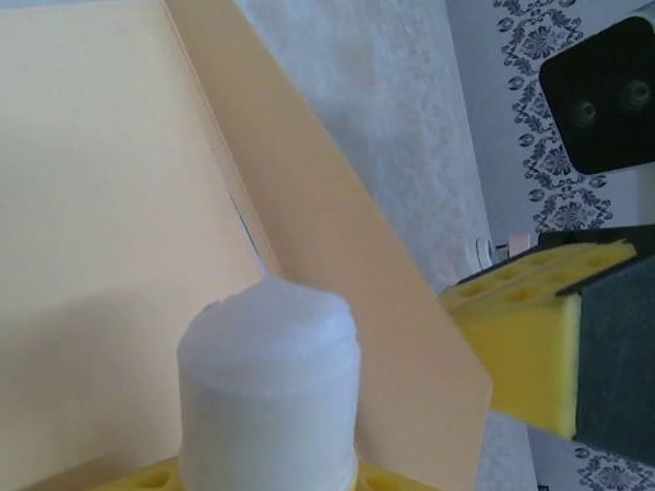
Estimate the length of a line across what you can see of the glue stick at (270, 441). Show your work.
Physical size ≈ 2.2 cm
Edge pixels: (183, 441), (353, 441)
Size in pixels = 353 - 183 = 170 px
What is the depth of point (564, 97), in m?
0.16
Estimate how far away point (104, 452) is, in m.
0.09
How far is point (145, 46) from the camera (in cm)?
12.0
